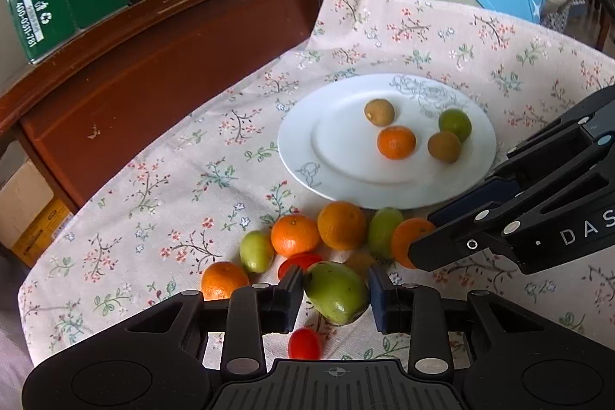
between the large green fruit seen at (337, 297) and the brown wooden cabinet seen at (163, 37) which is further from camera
the brown wooden cabinet

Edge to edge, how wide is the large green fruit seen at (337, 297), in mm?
around 34 millimetres

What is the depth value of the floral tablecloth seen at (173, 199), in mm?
around 274 millimetres

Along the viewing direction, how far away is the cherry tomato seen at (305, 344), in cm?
around 16.5 centimetres

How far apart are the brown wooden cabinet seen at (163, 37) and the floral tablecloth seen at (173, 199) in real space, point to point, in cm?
around 17.1 centimetres

